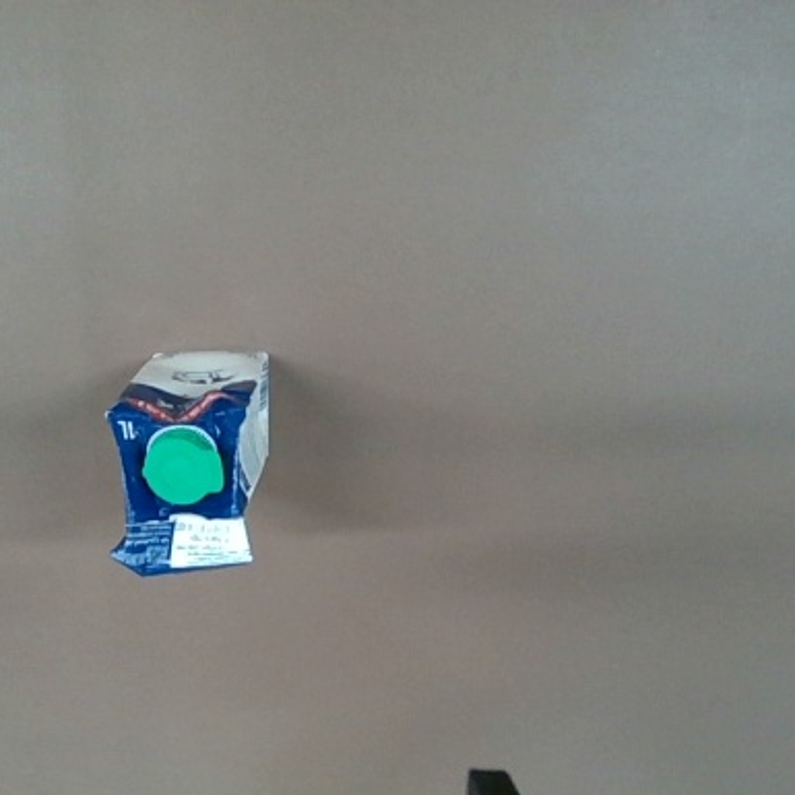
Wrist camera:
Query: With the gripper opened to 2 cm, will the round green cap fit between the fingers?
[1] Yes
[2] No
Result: [2]
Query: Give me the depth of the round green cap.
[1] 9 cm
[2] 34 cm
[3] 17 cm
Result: [2]
